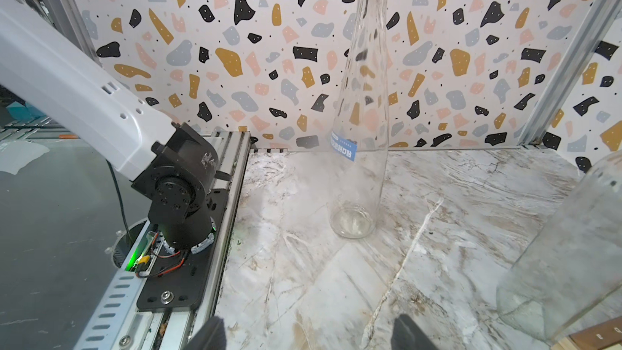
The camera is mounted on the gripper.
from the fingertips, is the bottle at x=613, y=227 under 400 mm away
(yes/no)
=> yes
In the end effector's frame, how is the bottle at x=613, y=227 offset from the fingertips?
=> 241 mm to the right / 33 mm down / 107 mm forward
